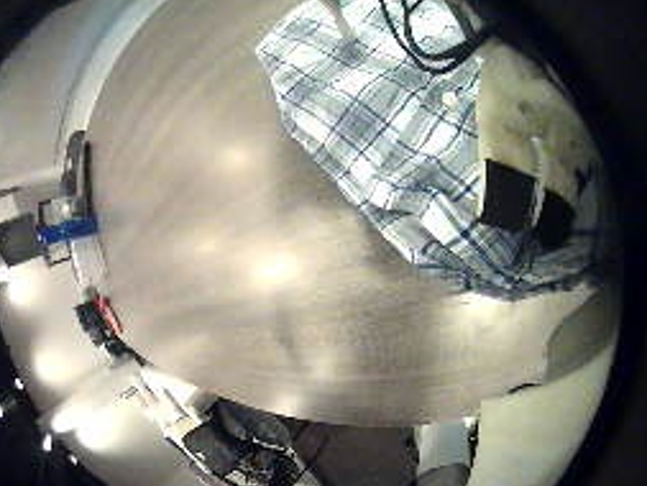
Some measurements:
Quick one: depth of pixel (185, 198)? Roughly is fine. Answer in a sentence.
I'd say 9 inches.
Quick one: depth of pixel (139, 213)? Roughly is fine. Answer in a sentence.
I'd say 11 inches.
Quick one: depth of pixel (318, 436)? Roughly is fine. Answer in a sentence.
I'd say 49 inches.
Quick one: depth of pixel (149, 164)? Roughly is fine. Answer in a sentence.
I'd say 10 inches.
